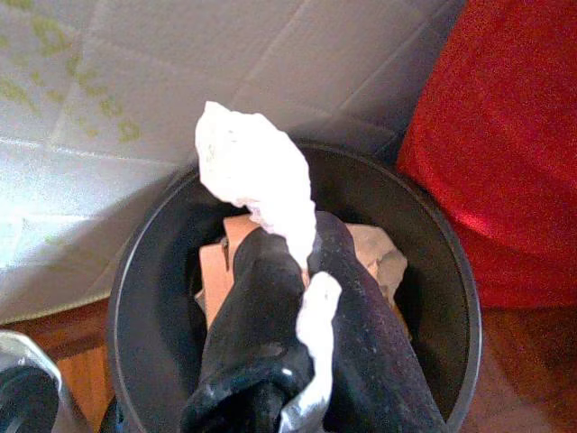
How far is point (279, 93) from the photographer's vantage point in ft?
1.020

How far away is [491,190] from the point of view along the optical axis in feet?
0.900

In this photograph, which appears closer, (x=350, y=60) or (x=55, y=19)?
(x=55, y=19)

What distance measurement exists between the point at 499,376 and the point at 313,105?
46.7 centimetres

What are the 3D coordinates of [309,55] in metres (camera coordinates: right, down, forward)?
(0.016, -0.121, 0.281)

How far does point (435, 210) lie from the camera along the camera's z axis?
1.016ft

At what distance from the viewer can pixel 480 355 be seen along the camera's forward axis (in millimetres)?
258

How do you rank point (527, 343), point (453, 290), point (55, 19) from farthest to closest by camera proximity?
1. point (527, 343)
2. point (453, 290)
3. point (55, 19)

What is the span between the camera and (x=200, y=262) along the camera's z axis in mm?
381

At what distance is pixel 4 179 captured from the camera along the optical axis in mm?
300

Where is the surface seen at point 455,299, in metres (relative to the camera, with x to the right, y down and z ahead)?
(0.133, 0.069, 0.291)

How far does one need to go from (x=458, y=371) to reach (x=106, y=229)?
391 mm

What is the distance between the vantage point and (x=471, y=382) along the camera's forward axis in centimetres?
25.2

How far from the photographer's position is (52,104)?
0.246 meters

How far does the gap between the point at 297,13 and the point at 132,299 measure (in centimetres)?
26.6

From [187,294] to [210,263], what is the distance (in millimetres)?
51

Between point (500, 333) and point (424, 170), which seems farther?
point (500, 333)
